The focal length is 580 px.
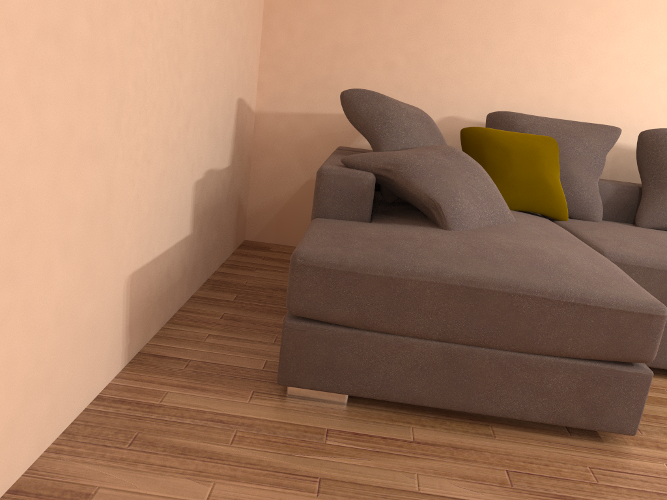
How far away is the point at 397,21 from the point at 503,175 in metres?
1.29

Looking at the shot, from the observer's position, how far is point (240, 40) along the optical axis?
323cm

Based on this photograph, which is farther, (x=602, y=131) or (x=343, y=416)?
(x=602, y=131)

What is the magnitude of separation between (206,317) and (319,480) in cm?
122

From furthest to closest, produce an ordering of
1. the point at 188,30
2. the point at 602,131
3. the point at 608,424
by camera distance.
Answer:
the point at 602,131
the point at 188,30
the point at 608,424

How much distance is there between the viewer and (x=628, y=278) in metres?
2.12

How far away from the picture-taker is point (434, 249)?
2.07m

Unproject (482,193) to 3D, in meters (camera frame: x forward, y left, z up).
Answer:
(2.59, -0.67, 0.26)

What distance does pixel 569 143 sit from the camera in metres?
3.29

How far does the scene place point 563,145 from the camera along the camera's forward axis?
330 centimetres

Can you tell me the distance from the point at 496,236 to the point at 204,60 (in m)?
1.51

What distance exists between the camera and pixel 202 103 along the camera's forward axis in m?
2.68

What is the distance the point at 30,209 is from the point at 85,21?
54cm

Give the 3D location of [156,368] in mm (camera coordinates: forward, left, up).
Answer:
(2168, 666, -446)

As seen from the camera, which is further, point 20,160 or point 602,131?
point 602,131

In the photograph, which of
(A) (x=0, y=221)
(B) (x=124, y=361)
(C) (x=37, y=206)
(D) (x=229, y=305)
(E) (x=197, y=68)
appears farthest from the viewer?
(D) (x=229, y=305)

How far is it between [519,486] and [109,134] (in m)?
1.64

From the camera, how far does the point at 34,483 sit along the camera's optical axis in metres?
1.51

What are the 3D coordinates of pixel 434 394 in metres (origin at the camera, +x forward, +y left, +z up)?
(2.01, -0.35, -0.50)

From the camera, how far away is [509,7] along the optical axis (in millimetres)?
3600

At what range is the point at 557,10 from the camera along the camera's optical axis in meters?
3.58

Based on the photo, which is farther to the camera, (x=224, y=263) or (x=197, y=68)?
(x=224, y=263)

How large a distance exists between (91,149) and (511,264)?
1.41 metres
